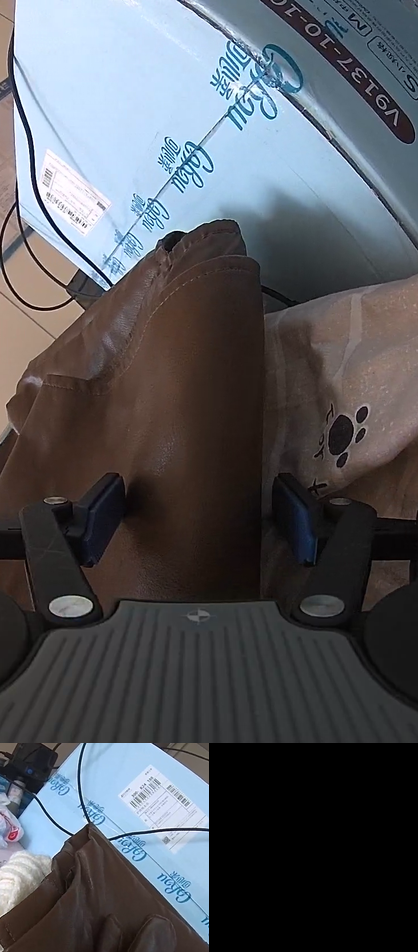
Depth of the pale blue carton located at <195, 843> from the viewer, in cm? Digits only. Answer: 37.4
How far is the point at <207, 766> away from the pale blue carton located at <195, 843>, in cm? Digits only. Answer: 394.5
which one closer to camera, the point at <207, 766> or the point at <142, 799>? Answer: point at <142, 799>
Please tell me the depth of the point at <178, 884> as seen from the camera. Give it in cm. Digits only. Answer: 37.4
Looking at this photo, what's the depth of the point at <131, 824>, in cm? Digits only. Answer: 41.3
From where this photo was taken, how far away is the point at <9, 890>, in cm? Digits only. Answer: 16.3
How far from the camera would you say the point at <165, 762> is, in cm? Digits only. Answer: 40.9
